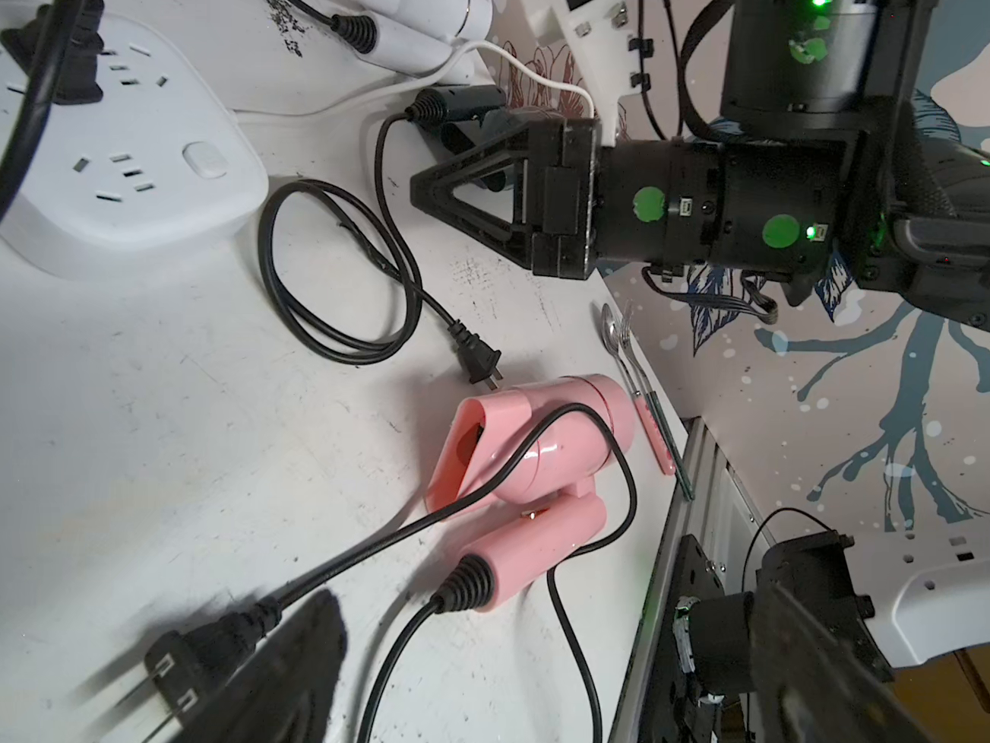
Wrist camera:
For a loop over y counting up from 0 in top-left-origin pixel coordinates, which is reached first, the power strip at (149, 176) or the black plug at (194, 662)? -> the power strip
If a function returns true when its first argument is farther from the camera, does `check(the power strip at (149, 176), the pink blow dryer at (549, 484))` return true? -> no
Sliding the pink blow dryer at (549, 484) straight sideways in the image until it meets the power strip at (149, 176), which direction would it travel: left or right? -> left
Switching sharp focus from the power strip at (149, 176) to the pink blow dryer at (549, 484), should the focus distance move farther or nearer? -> farther
